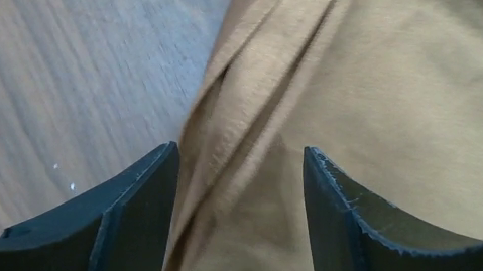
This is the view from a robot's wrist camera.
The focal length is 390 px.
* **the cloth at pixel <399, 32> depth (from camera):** 181 millimetres.
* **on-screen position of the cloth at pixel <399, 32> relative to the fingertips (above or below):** Above.
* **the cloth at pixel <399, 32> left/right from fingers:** Right by 72 millimetres.
